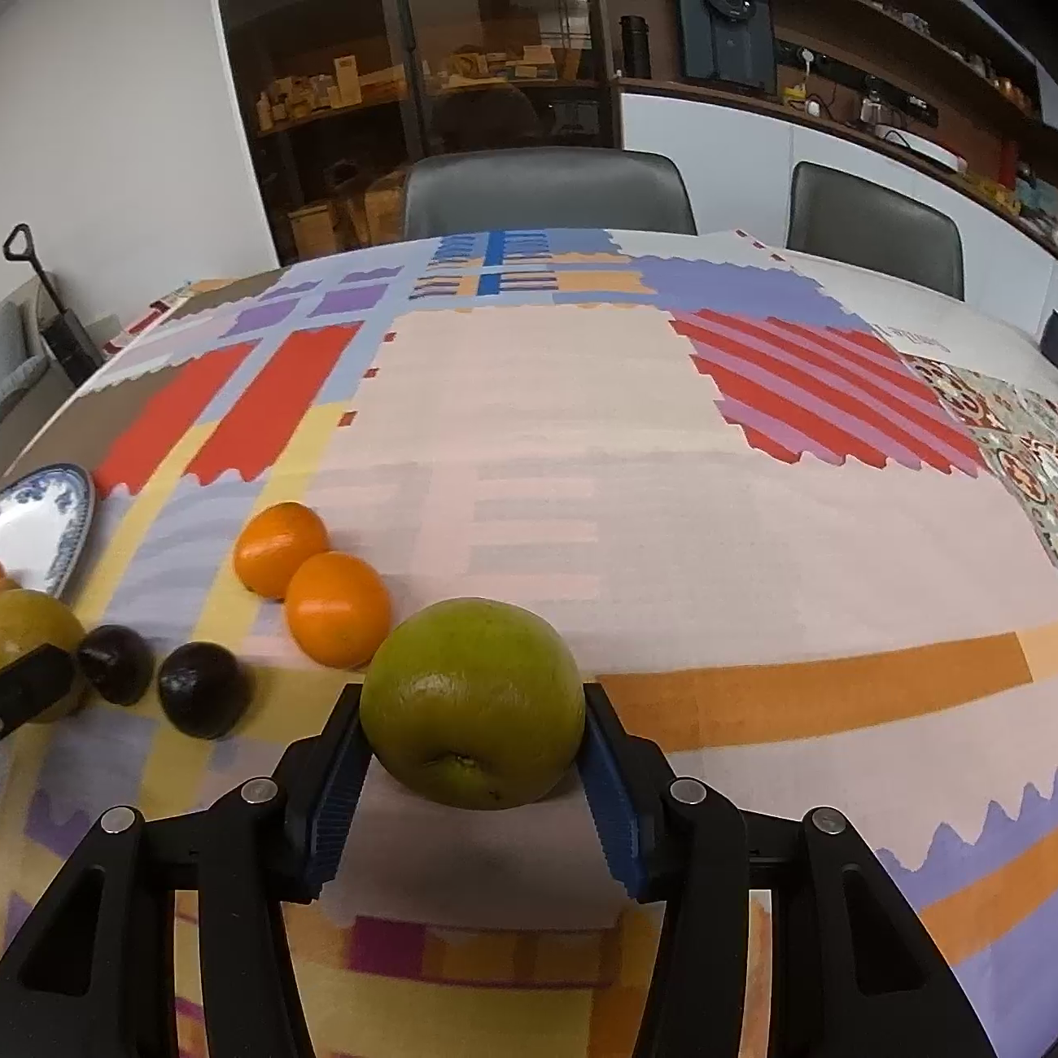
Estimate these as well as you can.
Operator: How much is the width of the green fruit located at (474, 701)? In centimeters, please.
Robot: 4.6 centimeters, roughly.
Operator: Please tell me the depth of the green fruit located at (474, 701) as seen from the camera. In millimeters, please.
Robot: Roughly 88 millimeters from the viewpoint.
